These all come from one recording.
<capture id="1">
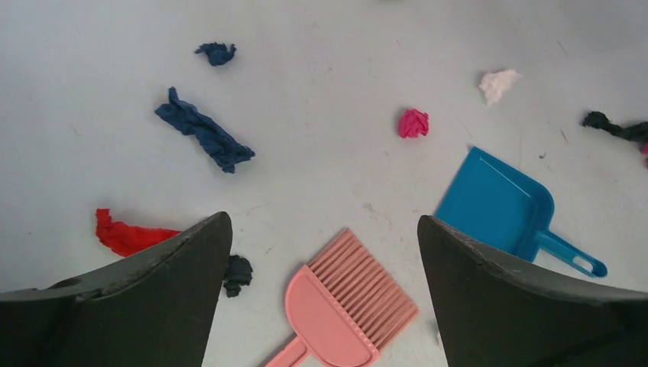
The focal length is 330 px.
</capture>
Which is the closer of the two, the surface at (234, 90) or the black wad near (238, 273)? the black wad near (238, 273)
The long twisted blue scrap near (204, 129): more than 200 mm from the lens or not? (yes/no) yes
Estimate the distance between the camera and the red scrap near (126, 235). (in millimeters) approximately 334 mm
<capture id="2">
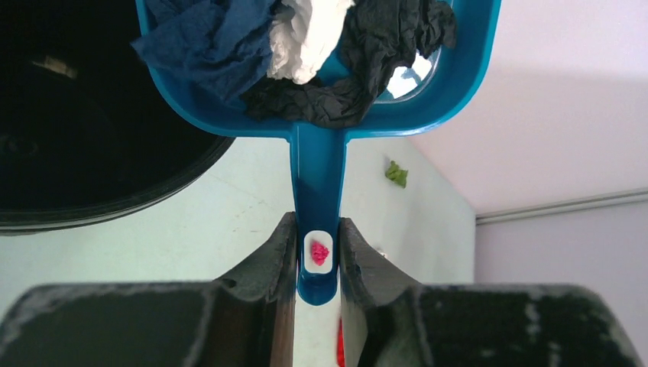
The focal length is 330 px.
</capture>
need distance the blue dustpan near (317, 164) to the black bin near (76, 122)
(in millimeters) approximately 362 mm
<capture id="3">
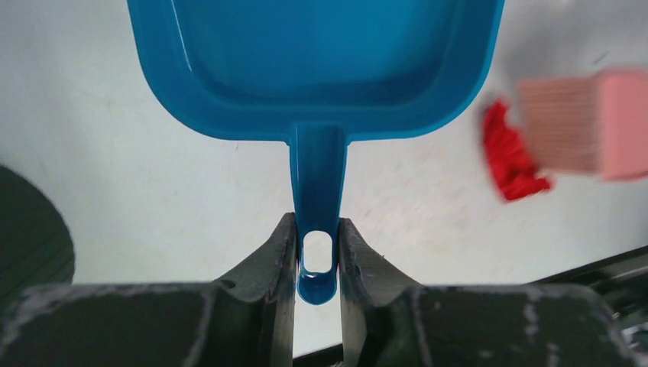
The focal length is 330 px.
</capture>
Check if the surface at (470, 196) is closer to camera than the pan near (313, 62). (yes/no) no
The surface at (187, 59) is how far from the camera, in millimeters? approximately 126 mm
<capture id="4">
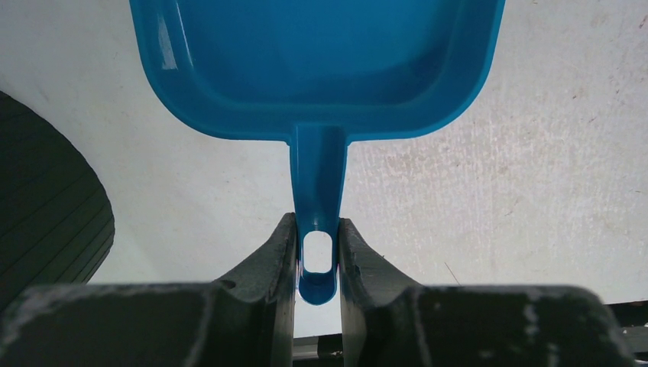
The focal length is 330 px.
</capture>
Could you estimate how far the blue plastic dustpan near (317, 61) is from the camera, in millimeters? approximately 130 mm
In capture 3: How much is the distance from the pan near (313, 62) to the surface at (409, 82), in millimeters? approximately 39 mm
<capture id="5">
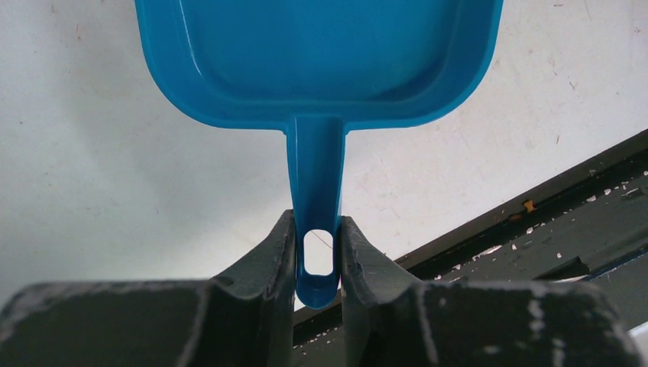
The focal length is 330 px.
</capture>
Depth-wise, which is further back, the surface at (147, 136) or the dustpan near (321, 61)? the surface at (147, 136)
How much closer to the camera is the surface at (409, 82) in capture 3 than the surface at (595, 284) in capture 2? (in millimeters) 669 mm
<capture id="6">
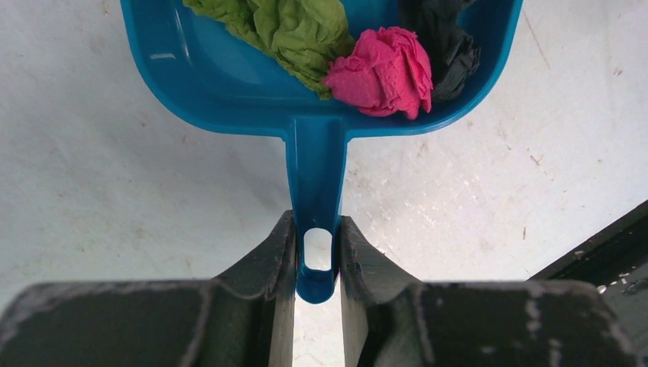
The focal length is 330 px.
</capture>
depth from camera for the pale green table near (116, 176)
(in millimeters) approximately 159 mm
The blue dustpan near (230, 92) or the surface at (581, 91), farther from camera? the surface at (581, 91)
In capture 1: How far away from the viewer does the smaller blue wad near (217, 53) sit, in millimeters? approximately 412 mm
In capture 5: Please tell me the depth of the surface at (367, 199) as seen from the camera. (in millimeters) approximately 247 mm
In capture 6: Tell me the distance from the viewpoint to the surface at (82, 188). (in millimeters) approximately 159 mm
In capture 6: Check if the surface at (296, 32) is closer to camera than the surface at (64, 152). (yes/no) yes
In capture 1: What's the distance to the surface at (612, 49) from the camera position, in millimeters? approximately 471 mm
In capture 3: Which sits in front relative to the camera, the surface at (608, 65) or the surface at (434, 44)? the surface at (434, 44)
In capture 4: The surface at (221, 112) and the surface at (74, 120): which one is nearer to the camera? the surface at (221, 112)
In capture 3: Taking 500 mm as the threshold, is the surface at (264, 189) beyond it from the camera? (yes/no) no
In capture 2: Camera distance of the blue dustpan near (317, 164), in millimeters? approximately 125 mm
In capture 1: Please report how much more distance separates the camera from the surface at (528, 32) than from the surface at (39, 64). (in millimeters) approximately 67 mm
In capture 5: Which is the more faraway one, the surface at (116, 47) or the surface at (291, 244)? the surface at (116, 47)
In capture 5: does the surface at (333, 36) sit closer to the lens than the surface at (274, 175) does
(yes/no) yes
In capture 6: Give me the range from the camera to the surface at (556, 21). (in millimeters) approximately 159 mm
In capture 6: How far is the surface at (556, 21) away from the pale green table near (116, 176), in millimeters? approximately 228 mm
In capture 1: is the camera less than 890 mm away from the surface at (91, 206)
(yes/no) yes
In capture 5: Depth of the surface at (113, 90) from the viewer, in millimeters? approximately 225 mm
